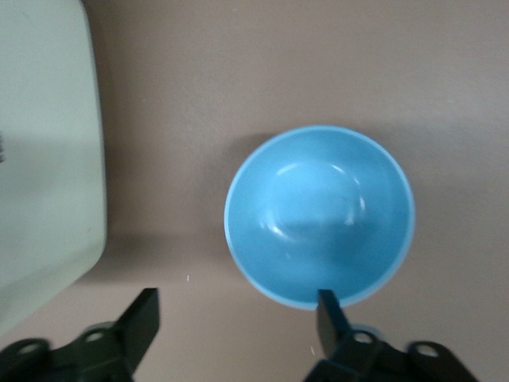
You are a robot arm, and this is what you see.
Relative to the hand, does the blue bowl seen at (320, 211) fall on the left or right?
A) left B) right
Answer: B
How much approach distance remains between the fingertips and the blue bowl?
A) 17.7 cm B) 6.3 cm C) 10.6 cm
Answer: C
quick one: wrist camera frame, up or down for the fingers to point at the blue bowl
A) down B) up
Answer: B
